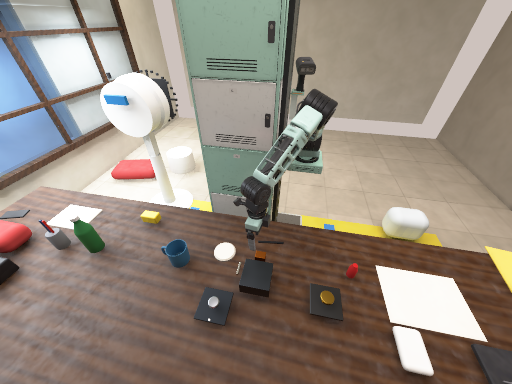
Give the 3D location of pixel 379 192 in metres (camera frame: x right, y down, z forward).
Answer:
(1.478, 0.006, 2.515)

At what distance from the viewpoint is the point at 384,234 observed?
201.1cm

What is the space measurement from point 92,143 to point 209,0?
262.3 centimetres

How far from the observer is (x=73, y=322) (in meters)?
0.779

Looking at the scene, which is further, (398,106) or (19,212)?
(398,106)

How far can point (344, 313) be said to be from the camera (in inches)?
31.91

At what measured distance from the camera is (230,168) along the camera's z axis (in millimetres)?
1093

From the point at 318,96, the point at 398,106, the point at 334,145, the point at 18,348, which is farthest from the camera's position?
the point at 398,106

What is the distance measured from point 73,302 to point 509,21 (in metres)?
4.945

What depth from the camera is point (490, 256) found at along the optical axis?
1.007 metres

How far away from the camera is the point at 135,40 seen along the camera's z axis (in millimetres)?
2993

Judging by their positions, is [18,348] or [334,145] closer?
[18,348]

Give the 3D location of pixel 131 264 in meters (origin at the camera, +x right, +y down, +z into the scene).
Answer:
(-0.571, 0.333, 0.964)

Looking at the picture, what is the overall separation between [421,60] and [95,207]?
16.386 feet

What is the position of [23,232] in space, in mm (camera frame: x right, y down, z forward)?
(-1128, 196, 1020)

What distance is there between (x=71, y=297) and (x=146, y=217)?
0.432 m

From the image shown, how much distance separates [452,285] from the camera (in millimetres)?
896

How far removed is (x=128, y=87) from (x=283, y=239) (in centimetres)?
144.5

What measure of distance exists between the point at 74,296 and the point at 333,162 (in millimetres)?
2985

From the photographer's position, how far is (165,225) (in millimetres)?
1146

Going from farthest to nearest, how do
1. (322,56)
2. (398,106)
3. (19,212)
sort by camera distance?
1. (398,106)
2. (322,56)
3. (19,212)

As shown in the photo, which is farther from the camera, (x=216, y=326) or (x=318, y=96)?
(x=216, y=326)

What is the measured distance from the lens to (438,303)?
33.03 inches
